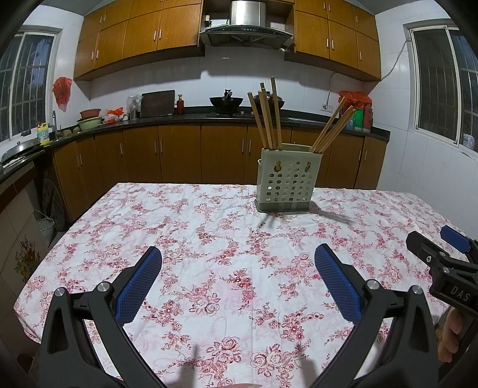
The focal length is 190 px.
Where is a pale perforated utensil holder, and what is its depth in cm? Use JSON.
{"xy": [287, 173], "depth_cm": 37.9}
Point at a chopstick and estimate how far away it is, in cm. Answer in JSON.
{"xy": [276, 108], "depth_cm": 30.6}
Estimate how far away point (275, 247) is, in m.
0.313
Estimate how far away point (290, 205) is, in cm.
42.2
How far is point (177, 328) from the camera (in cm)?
16.7
